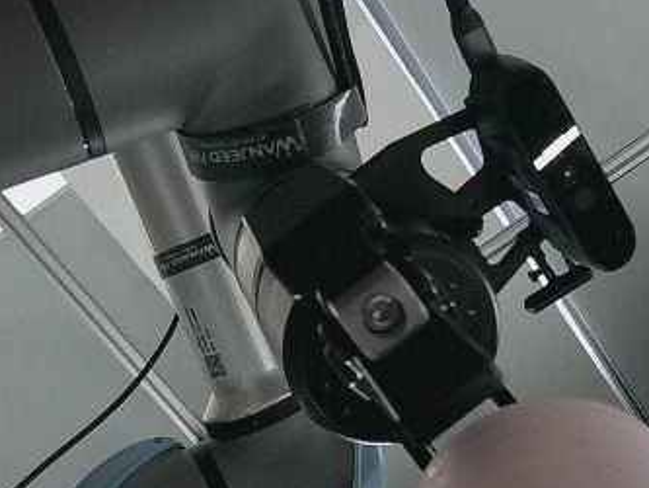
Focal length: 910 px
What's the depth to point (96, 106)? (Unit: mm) about 383 millimeters
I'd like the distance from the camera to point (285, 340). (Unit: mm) about 321 millimeters
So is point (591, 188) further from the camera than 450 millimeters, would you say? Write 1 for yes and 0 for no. 0
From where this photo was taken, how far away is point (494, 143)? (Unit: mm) about 347 millimeters
